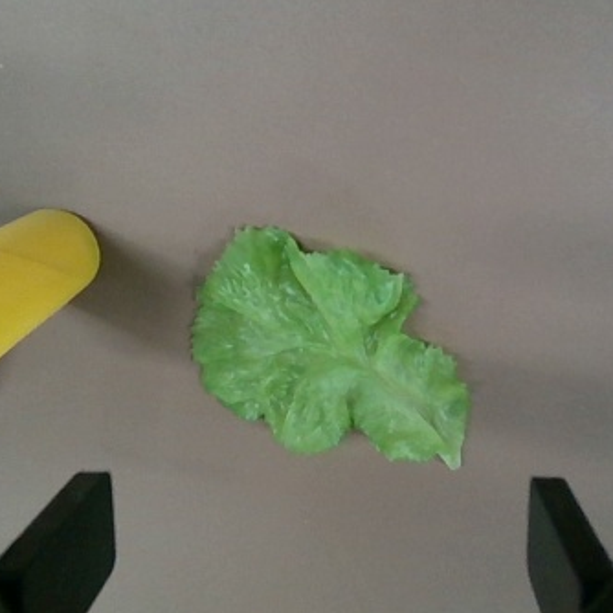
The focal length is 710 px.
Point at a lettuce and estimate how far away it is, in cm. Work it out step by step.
Position in the image: (329, 366)
Edges: (192, 324), (458, 370)
Size in the image = sqrt((458 - 192)^2 + (370 - 324)^2) = 270 px
Actual size: about 14.4 cm
Depth = focal length * actual size / size in the image = 710 * 14.4 / 270 = 37.9 cm
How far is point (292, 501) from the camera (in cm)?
40.7
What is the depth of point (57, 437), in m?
0.402
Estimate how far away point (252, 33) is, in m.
0.350
